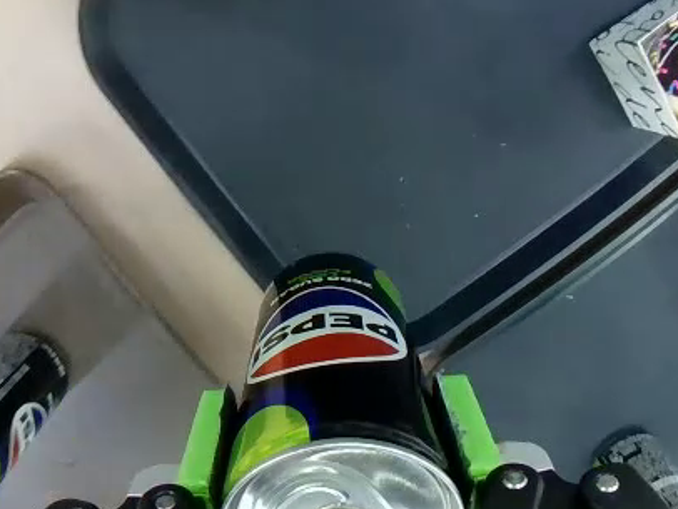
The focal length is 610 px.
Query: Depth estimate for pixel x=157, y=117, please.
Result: ~286 mm
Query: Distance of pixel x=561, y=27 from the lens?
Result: ~274 mm
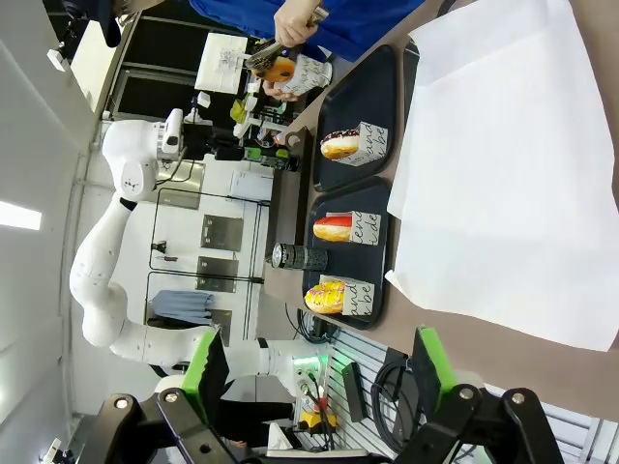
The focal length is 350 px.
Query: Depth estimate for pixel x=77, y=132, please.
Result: ~3185 mm
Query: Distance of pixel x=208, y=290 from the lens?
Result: ~4112 mm
